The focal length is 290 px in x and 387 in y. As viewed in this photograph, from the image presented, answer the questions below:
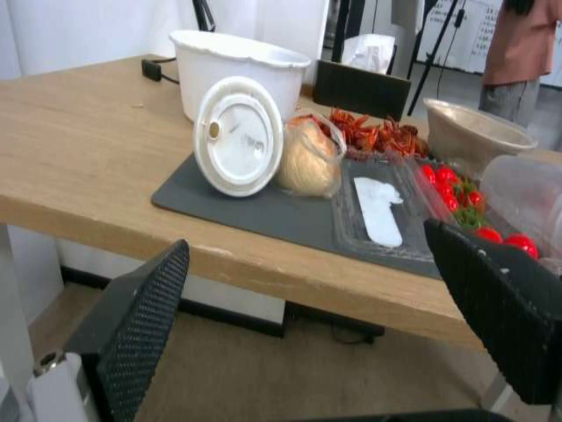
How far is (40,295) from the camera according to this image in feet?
3.305

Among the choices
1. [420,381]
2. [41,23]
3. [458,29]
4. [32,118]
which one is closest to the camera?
[32,118]

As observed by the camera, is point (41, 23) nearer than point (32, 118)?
No

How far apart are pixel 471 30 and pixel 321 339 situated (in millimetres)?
2285

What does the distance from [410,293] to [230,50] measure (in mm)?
460

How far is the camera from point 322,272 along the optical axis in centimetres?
22.9

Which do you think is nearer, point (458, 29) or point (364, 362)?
point (364, 362)

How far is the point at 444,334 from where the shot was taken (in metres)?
0.221

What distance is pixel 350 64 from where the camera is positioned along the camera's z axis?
708mm

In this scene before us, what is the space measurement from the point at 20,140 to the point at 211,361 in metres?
0.829

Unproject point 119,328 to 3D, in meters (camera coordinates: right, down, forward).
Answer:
(-0.042, 0.021, 0.073)

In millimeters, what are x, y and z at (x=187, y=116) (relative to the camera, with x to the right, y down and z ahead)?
(-148, -118, 440)

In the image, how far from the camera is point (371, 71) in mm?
662

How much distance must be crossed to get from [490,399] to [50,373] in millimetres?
1348

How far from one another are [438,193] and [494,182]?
3.71 inches

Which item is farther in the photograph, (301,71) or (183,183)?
(301,71)

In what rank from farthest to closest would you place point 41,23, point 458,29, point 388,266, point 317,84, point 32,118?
point 458,29 > point 41,23 > point 317,84 > point 32,118 > point 388,266

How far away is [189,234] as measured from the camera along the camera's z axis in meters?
0.235

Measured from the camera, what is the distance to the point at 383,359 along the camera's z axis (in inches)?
45.12

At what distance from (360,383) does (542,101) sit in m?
2.840

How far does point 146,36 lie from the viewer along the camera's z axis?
78.8 centimetres

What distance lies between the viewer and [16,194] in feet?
0.760

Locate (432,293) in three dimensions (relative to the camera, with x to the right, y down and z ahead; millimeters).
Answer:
(120, 45, 231)
